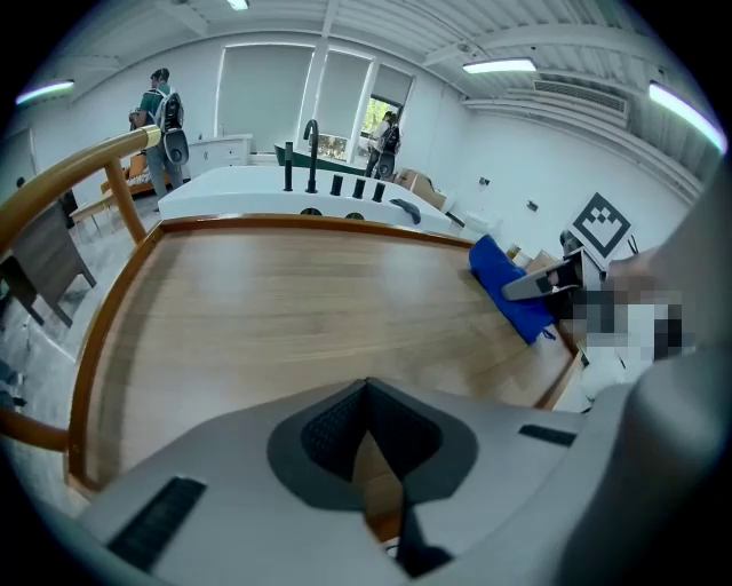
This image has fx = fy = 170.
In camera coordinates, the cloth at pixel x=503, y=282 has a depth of 21.1 centimeters.
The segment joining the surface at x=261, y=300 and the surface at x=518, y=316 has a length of 30.3 centimeters.
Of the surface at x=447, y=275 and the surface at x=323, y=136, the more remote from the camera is the surface at x=323, y=136.
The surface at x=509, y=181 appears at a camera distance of 224.1 centimeters.
